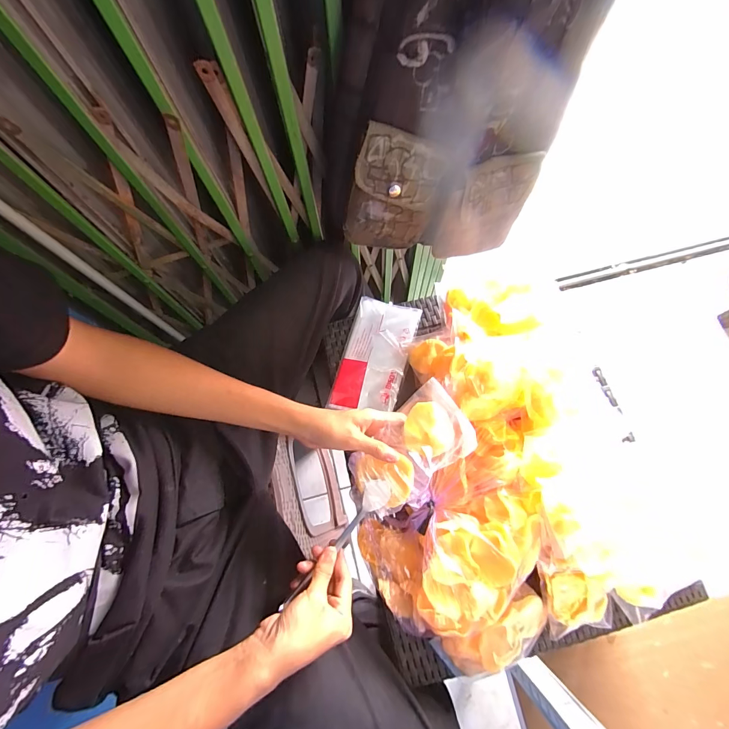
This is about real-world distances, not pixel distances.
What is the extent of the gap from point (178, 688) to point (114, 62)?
2.217ft

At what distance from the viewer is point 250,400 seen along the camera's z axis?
0.396 m

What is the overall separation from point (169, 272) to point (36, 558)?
1.793 ft

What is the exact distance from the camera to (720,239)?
1.132m

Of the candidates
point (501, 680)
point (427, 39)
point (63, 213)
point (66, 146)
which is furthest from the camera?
point (501, 680)

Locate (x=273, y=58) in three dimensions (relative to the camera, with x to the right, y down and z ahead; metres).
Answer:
(-0.097, -0.327, 0.370)

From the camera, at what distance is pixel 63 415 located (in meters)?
0.303

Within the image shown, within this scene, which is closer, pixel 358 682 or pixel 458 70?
pixel 458 70

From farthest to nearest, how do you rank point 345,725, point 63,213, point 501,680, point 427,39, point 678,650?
point 501,680 → point 678,650 → point 63,213 → point 345,725 → point 427,39

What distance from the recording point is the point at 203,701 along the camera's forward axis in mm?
290

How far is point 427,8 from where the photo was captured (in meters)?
0.302

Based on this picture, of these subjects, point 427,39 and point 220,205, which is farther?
point 220,205

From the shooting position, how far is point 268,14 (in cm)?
32.9

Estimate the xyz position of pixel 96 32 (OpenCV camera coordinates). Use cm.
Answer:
(-29.7, -37.0, 38.5)

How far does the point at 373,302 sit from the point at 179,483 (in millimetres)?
410

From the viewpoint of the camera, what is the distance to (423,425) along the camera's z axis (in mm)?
411

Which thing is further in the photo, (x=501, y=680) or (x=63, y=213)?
(x=501, y=680)

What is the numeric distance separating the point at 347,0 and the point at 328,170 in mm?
194

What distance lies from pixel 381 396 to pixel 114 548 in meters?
0.368

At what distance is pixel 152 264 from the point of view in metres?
0.593

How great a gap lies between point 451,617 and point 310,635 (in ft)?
0.564

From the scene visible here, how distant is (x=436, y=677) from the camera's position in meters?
0.444

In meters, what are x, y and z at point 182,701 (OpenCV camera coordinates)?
(-0.154, 0.285, 0.293)
